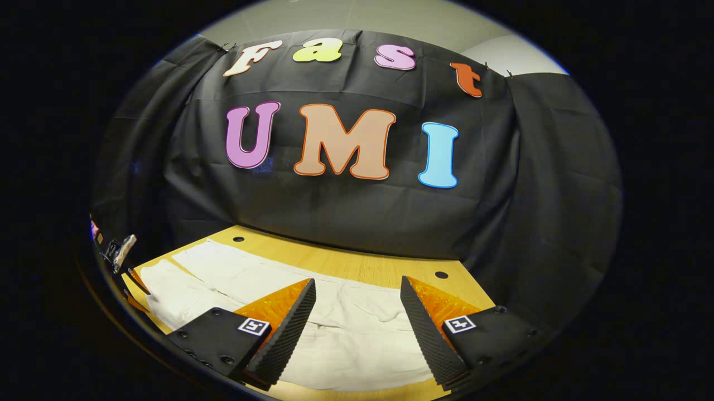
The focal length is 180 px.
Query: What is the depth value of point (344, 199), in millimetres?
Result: About 600mm.
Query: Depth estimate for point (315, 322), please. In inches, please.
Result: About 11.7in.
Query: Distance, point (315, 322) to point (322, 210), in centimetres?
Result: About 41.6cm.
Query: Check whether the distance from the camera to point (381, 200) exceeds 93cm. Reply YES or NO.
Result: NO.
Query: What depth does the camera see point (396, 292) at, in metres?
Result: About 0.437m.
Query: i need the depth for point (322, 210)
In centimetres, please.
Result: About 61.4cm.
